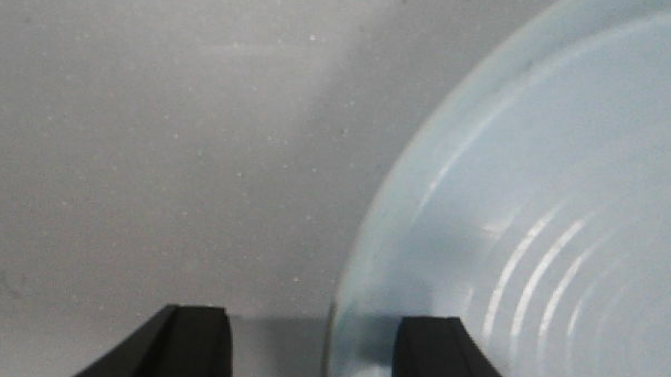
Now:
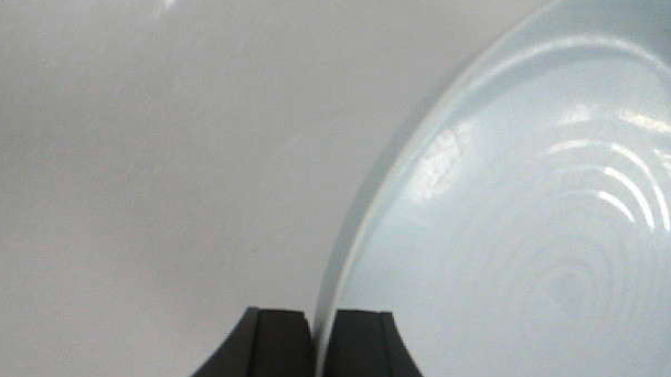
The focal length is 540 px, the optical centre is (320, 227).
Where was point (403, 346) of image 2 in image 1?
on the gripper
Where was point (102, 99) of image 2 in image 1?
out of view
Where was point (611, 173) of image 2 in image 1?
out of view
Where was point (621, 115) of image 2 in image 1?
out of view
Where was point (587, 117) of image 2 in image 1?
out of view
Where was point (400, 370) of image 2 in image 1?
on the gripper
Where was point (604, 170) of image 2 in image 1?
out of view
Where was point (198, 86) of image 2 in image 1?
out of view
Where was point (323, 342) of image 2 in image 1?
on the gripper
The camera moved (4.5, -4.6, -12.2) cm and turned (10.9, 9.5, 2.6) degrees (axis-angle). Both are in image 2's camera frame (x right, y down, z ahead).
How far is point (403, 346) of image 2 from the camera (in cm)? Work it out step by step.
In image 1: it moves with the camera, so can't triangulate
Estimated depth: about 10.3 cm
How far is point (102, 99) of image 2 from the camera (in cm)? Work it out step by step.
In image 1: out of view, so can't triangulate
Estimated depth: about 23.0 cm
